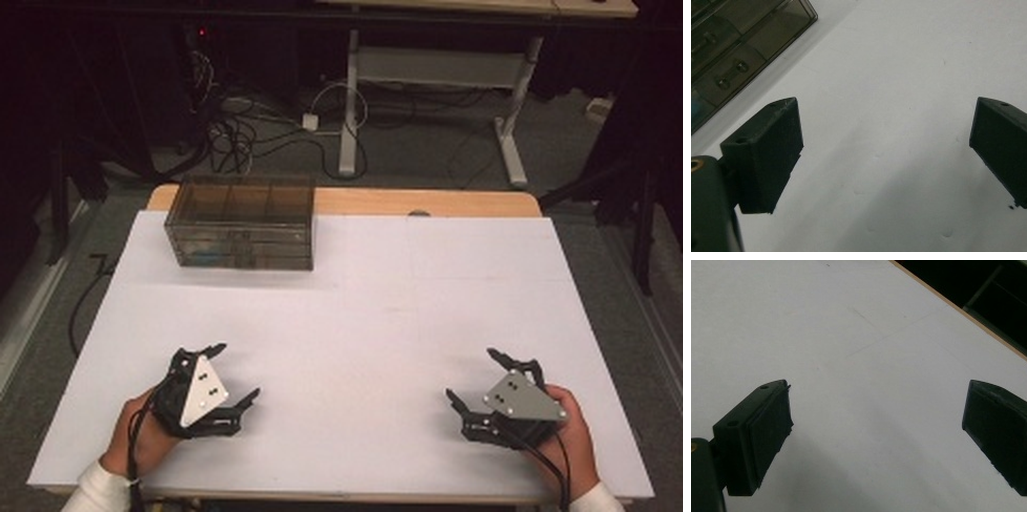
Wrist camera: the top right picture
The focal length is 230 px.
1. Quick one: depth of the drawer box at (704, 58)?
Around 22.3 cm
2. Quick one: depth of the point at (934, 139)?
Around 12.4 cm
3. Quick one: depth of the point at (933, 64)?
Around 15.6 cm
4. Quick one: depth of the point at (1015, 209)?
Around 9.0 cm
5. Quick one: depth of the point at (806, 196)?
Around 13.9 cm
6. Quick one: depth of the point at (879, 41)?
Around 19.9 cm
